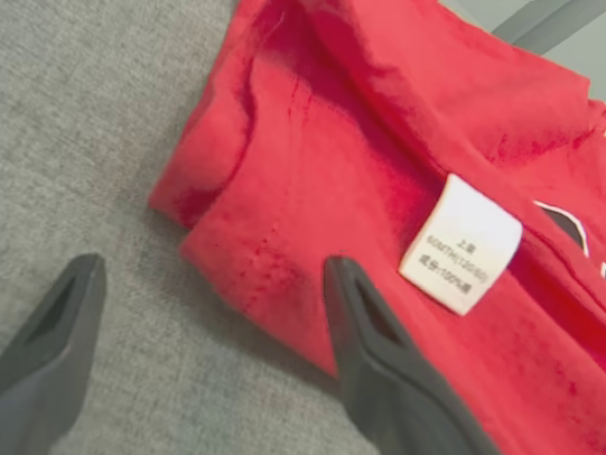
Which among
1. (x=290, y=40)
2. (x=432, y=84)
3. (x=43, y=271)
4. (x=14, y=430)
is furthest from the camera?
(x=432, y=84)

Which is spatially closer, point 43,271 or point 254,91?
point 43,271

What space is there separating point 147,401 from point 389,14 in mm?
168

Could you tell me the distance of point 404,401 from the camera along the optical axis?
0.08 meters

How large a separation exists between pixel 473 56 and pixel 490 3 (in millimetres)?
477

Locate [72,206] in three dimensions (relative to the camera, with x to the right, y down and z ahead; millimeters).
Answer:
(-46, -4, 106)

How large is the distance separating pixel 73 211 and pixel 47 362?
0.137 feet

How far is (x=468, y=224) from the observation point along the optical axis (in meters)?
0.15

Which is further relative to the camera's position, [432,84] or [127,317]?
[432,84]

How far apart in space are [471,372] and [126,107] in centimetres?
11.1

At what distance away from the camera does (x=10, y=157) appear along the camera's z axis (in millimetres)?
102

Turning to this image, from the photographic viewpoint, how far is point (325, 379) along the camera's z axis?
0.428 ft

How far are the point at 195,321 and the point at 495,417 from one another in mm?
86

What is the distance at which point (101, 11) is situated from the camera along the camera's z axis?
135 mm

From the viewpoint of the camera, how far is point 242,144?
0.12 metres

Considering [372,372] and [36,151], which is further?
[36,151]

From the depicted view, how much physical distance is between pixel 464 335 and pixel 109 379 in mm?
101

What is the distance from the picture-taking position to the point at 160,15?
0.487 feet

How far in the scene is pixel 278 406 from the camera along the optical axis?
0.391 feet

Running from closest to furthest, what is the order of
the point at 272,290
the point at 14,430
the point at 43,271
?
the point at 14,430, the point at 43,271, the point at 272,290

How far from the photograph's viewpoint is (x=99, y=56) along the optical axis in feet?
0.42

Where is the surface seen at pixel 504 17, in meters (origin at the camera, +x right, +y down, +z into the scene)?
(0.226, -0.239, 0.676)

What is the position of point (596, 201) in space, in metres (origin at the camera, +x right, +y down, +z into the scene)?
(0.127, -0.011, 0.266)
